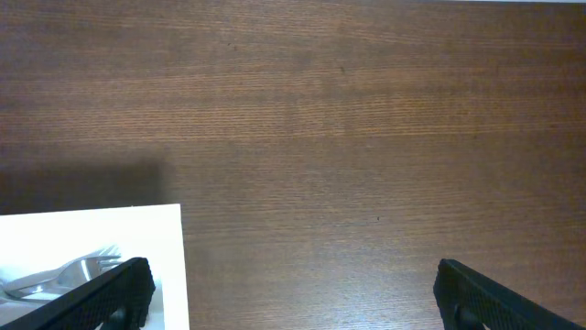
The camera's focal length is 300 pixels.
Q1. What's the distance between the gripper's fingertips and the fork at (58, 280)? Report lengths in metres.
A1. 0.281 m

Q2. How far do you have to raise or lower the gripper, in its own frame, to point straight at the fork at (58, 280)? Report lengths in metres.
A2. down by 0.136 m

